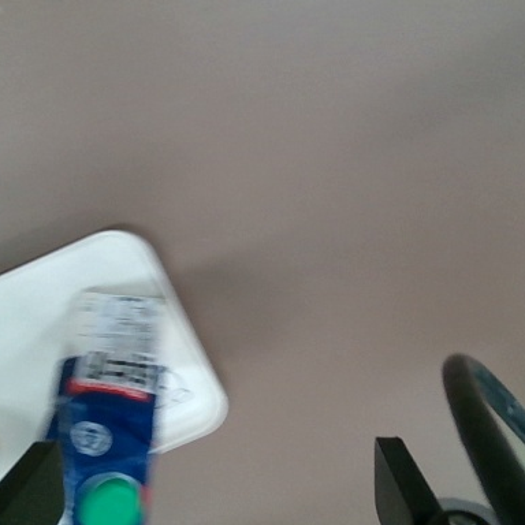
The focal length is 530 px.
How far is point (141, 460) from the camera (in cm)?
33.7
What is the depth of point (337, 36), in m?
0.414
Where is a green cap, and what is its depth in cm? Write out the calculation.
Location: (108, 510)
Edges: (79, 518), (140, 503)
Apparent size = √((140 - 79)² + (518 - 503)²) = 63 px
True size ≈ 3.6 cm
Depth = focal length · true size / apparent size = 530 · 3.6 / 63 = 30.3 cm
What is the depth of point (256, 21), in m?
0.402
